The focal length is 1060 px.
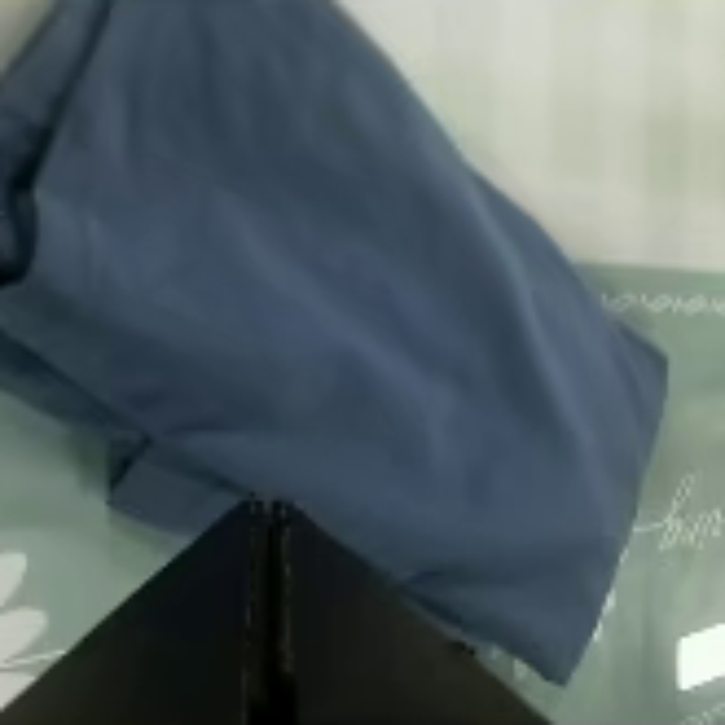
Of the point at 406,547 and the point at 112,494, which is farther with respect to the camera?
the point at 406,547

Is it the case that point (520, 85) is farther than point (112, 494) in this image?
Yes

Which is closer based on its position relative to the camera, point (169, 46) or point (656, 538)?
point (169, 46)

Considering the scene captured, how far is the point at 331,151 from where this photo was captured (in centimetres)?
38.4

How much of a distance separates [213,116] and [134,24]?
3.9cm

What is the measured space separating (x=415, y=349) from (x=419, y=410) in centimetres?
2.4

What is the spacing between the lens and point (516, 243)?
0.450 m

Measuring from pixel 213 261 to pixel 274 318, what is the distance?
1.14 inches

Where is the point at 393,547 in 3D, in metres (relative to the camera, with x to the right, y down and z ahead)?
(0.011, 0.069, 0.393)

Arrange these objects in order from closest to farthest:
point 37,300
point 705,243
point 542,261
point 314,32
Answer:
point 37,300, point 314,32, point 542,261, point 705,243

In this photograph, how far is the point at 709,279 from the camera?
574mm

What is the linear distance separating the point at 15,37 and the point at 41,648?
0.592ft

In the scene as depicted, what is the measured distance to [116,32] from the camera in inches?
12.88

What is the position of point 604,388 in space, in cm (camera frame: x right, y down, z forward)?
(11.0, 1.2, 49.0)

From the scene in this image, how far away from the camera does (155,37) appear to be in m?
0.337

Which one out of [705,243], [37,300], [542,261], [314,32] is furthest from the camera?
[705,243]

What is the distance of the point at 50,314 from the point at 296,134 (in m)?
0.117

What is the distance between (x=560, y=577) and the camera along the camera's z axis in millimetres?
461

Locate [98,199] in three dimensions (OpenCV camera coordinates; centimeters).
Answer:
(-8.1, -5.0, 32.1)

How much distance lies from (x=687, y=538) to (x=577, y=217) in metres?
0.186

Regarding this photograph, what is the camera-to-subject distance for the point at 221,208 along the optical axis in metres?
0.351

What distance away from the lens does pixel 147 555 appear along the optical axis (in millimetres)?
332

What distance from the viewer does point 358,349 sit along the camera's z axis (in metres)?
0.381
